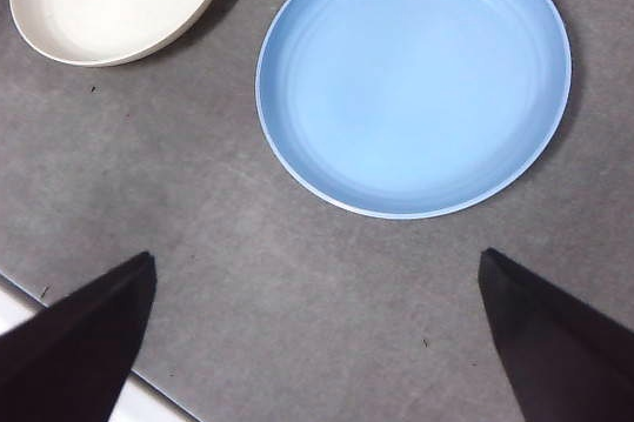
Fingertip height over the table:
214 mm
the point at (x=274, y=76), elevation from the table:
17 mm
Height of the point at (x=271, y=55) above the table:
21 mm
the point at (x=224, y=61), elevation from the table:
0 mm
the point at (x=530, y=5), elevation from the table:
18 mm
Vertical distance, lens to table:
337 mm
